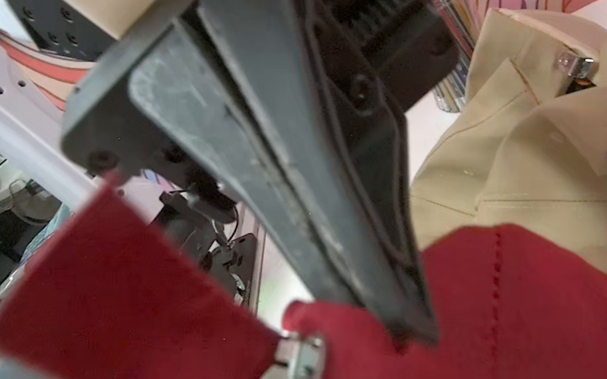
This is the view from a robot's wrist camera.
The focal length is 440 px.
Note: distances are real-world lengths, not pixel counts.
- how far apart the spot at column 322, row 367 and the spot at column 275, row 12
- 6.6 cm
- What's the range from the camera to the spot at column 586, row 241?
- 24.4 cm
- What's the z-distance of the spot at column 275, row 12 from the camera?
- 9.4 cm
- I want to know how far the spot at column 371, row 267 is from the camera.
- 7.6 cm
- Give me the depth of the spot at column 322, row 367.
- 7.3 cm
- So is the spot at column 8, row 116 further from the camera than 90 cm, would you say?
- no
